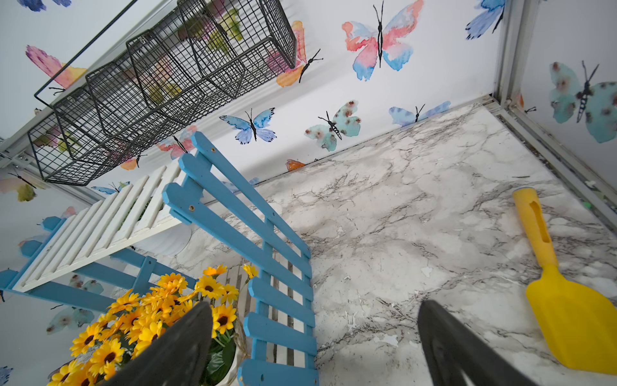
Input: How far apart are the jaw tips and the yellow scoop near column 551, row 298 in millimeters? Reply in plain English.
Output: Right now, the yellow scoop near column 551, row 298 is 322 mm from the gripper tips.
